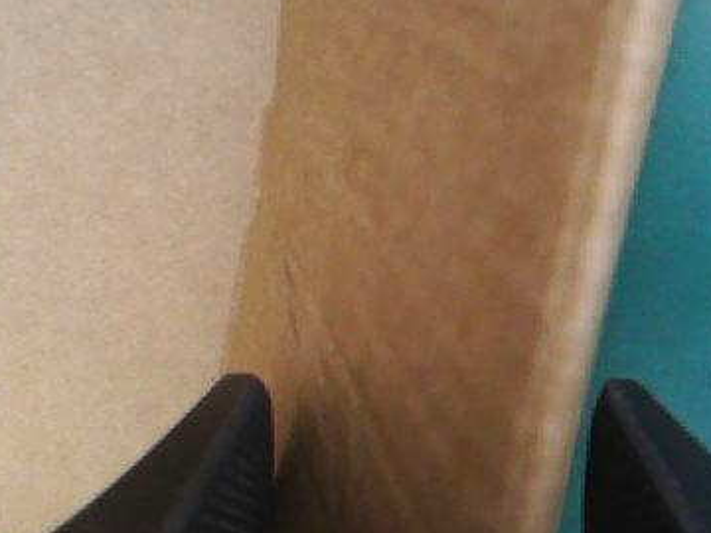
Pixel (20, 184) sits 0.208 meters from the camera.
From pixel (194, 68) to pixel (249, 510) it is 0.104 meters.
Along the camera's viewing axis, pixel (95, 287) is 0.208 meters out.
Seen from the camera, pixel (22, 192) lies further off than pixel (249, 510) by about 0.097 meters.
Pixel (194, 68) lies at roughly 0.190 meters from the camera.
